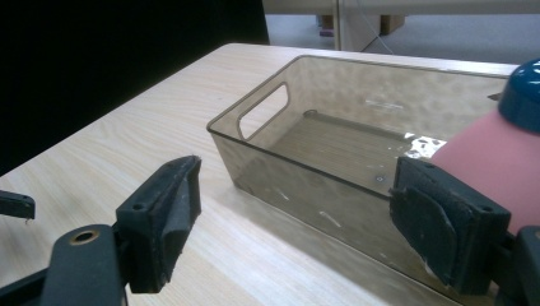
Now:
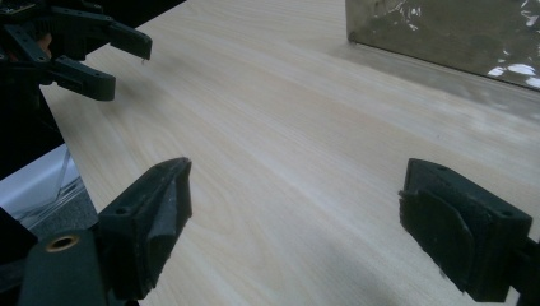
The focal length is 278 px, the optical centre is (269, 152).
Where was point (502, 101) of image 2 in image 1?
[350, 268]
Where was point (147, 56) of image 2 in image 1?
[31, 216]
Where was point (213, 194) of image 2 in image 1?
out of view
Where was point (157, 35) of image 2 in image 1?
[62, 163]
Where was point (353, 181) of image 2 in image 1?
out of view
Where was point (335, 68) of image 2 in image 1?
[219, 219]
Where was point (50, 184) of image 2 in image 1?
out of view
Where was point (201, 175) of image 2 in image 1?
out of view
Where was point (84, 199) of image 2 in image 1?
out of view
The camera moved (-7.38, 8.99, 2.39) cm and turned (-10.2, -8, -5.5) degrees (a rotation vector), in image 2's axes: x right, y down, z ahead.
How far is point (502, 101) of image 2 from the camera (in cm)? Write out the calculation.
Match in image 1: (350, 268)
Lens distortion: small
Corrected for the turn = (350, 268) rotated by (10.2, 8, 5.5) degrees = (379, 226)
Disparity in y = 226 - 101 = 125 px
Pixels from centre = 226 - 152 = 74 px
Depth = (focal length · move down - pixels from centre · move ahead) / disparity = (278 · 8.99 - 74 · 2.39) / 125 = (2499.22 - 176.86) / 125 = 2322.36 / 125 = 18.6 cm
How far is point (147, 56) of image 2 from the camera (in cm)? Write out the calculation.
Match in image 1: (31, 216)
Lens distortion: small
Corrected for the turn = (31, 216) rotated by (10.2, 8, 5.5) degrees = (92, 143)
Disparity in y = 143 - 56 = 87 px
Pixels from centre = 143 - 152 = -9 px
Depth = (focal length · move down - pixels from centre · move ahead) / disparity = (278 · 8.99 - (-9) · 2.39) / 87 = (2499.22 - (-21.51)) / 87 = 2520.73 / 87 = 29.0 cm
